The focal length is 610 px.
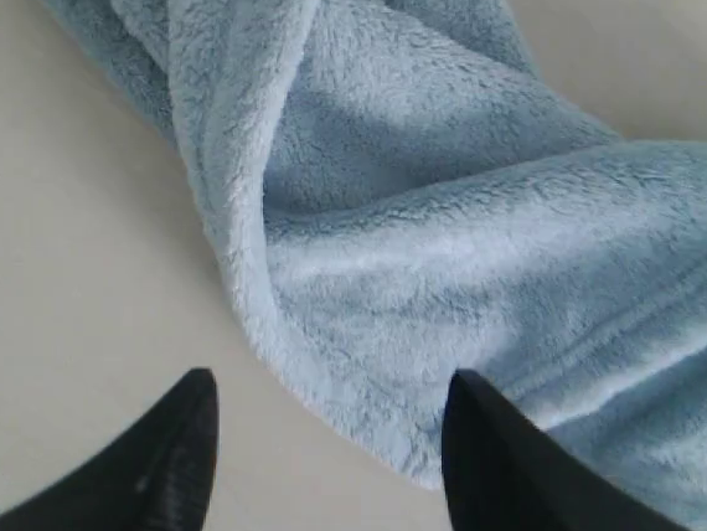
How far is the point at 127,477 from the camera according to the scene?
0.256 ft

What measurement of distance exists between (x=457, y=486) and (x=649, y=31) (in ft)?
0.605

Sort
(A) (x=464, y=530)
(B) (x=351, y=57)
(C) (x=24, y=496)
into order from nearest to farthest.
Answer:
(A) (x=464, y=530)
(B) (x=351, y=57)
(C) (x=24, y=496)

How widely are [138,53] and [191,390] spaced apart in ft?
0.479

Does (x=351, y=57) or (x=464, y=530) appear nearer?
(x=464, y=530)

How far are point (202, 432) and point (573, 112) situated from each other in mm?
177

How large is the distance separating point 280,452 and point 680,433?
0.165 meters

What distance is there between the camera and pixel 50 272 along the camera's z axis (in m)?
0.228

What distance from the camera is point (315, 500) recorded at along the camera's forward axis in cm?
26.6

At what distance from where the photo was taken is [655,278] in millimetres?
237

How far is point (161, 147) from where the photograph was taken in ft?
0.716

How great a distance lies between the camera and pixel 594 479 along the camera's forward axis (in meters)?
0.082

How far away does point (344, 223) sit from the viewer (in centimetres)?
20.6

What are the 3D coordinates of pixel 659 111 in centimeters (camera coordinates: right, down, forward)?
(11.2, -5.7, 22.7)

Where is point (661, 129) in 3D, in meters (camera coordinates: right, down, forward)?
(0.114, -0.050, 0.229)

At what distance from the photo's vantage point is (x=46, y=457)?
24.9 centimetres

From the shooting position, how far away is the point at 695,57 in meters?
0.223

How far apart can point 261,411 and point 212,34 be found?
148 mm

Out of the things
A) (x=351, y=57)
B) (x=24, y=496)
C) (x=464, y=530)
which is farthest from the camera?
(x=24, y=496)

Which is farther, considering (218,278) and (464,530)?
(218,278)

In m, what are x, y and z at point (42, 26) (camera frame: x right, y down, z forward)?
(-0.104, -0.080, 0.203)

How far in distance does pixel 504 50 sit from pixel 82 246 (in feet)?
0.552
